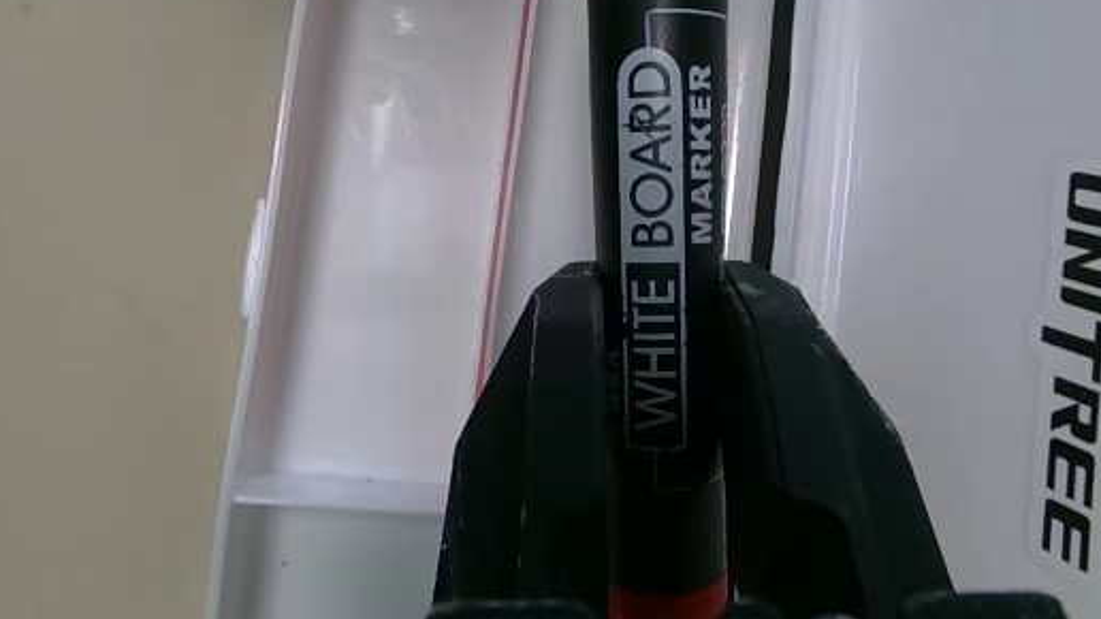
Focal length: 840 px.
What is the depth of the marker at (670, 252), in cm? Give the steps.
True span ≈ 1.6 cm
Endpoints: (599, 253), (723, 252)
Span in the image = √((723 - 599)² + (253 - 252)²) = 124 px
Distance = focal length × true span / span in the image = 840 × 1.6 / 124 = 10.8 cm
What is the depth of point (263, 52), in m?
0.15
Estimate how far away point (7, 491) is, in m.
0.13
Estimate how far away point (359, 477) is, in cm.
14.2
